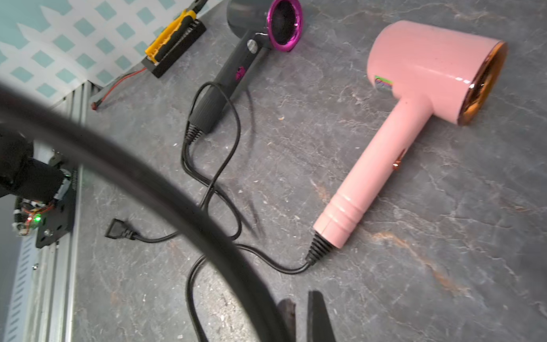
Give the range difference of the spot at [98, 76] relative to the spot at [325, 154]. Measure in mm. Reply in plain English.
Compared with the spot at [325, 154], the spot at [98, 76] is farther from the lens by 386mm.
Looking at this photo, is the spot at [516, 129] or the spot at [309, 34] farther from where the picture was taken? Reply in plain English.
Comparing how far the spot at [516, 129] and the spot at [309, 34] are from the camera, the farther is the spot at [309, 34].
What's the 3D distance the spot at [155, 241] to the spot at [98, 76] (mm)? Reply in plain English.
Taking depth into account, the spot at [155, 241] and the spot at [98, 76] are 535mm apart.
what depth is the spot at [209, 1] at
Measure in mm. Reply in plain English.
From the viewpoint of this photo, the spot at [209, 1] is 628mm away.
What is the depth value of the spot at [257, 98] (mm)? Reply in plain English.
Measured from the camera, the spot at [257, 98] is 416mm away.
